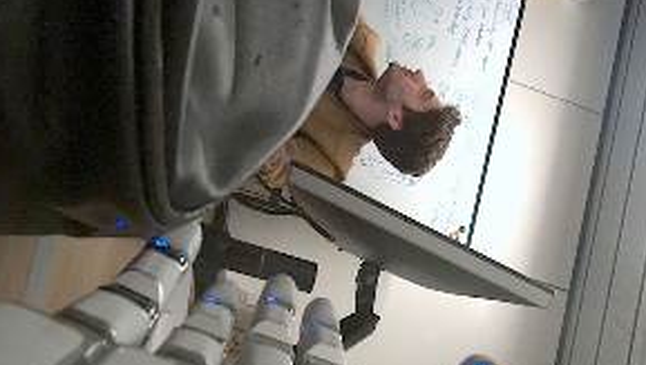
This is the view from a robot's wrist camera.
the spot at pixel x=591, y=193 depth:
7.9 feet
sensor-to-spot at pixel x=329, y=222 distance:
2.2 feet
measured depth of the spot at pixel x=477, y=21:
7.3 feet
estimated depth of the spot at pixel x=472, y=45:
7.2 feet
